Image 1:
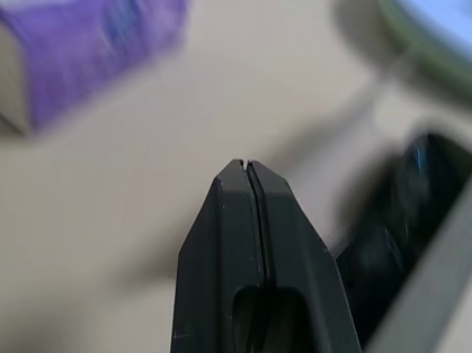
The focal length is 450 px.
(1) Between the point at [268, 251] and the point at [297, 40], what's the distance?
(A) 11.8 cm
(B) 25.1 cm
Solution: (B) 25.1 cm
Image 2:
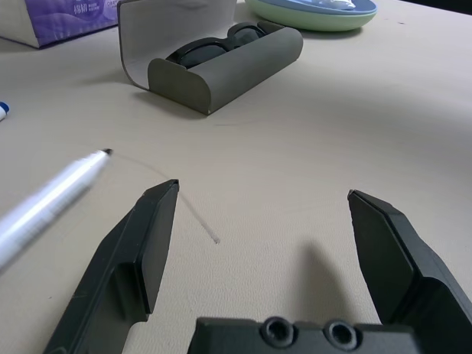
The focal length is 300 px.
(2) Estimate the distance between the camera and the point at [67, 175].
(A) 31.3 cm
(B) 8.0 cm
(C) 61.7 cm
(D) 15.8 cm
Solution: (D) 15.8 cm
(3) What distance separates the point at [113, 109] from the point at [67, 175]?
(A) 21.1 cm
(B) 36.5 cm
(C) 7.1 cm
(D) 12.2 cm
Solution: (C) 7.1 cm
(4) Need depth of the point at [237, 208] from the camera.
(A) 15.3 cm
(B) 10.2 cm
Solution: (A) 15.3 cm
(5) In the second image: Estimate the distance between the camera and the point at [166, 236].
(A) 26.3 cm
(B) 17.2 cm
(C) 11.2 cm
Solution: (C) 11.2 cm
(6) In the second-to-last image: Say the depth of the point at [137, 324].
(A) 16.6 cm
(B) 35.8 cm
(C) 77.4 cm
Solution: (A) 16.6 cm
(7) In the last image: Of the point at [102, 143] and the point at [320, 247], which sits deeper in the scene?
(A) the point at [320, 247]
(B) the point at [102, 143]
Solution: (B) the point at [102, 143]
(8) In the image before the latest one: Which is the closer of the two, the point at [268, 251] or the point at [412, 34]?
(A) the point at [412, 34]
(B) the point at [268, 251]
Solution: (B) the point at [268, 251]
